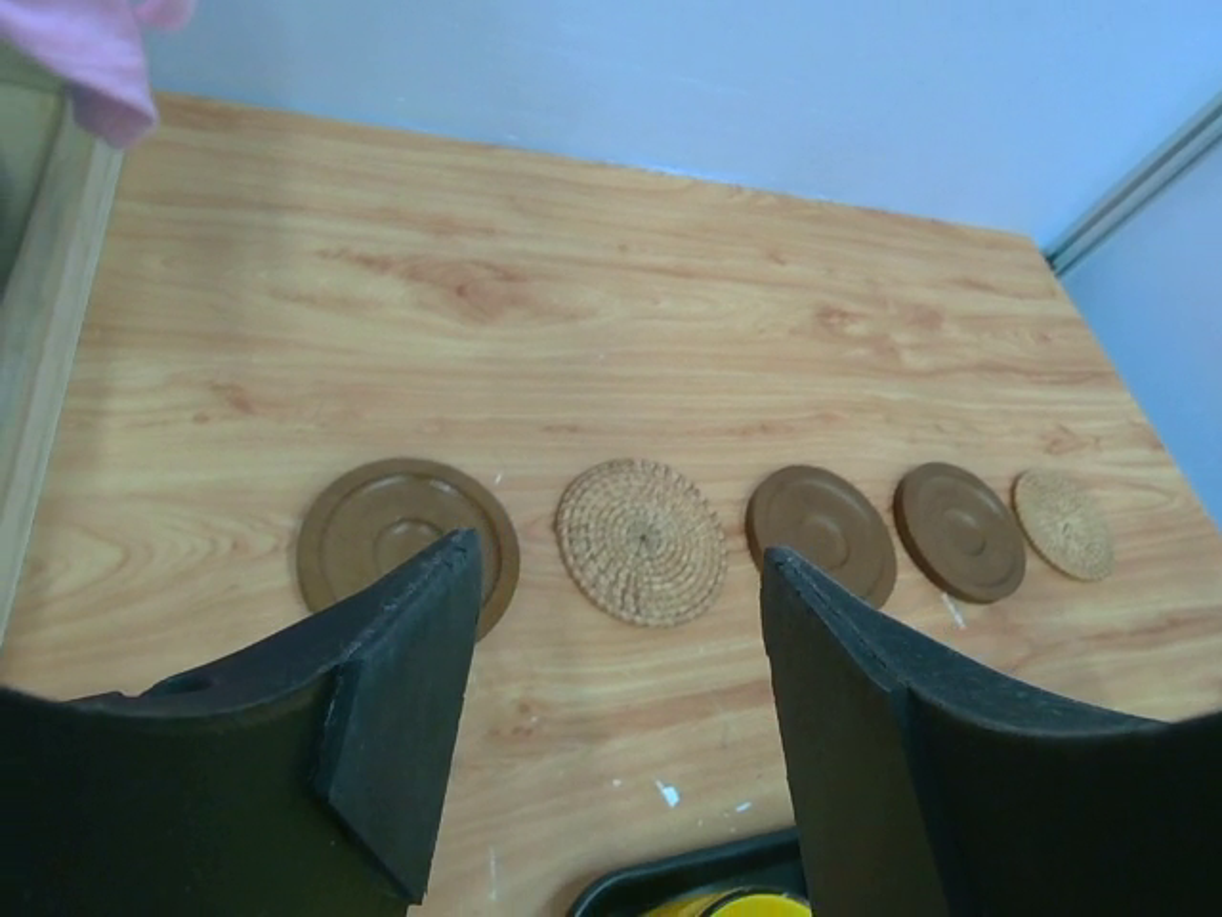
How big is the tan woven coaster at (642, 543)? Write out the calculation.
True size ≈ 10.5 cm
Edge pixels: (620, 459), (662, 625)
Size in pixels = √((662 - 620)² + (625 - 459)²) = 171 px
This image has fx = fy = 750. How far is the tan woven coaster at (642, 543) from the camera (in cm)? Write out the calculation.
Depth = focal length · true size / size in pixels = 750 · 10.5 / 171 = 46.1 cm
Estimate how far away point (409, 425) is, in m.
0.423
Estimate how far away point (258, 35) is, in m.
0.468
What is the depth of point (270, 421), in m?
0.393
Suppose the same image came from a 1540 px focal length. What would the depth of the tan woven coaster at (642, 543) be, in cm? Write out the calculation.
Depth = focal length · true size / size in pixels = 1540 · 10.5 / 171 = 94.6 cm
